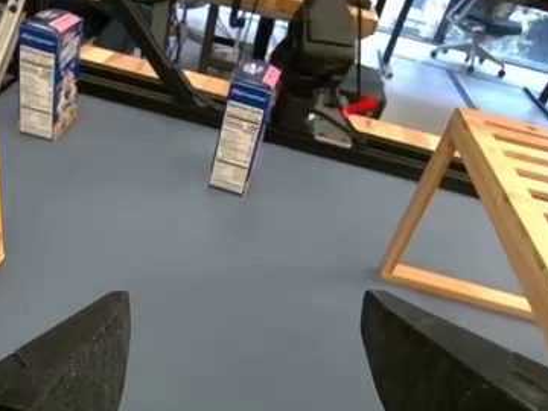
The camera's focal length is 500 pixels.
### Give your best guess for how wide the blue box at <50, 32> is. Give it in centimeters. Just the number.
6.4

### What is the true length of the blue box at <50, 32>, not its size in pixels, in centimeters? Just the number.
12.9

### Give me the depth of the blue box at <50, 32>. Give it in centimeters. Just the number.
47.0

